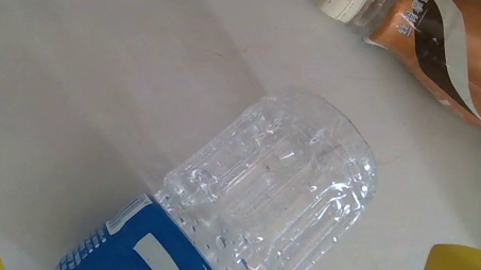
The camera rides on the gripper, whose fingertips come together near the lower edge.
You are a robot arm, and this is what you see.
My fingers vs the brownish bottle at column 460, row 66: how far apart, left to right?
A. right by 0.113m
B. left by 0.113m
A
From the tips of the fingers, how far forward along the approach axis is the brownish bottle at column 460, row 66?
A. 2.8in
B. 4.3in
B
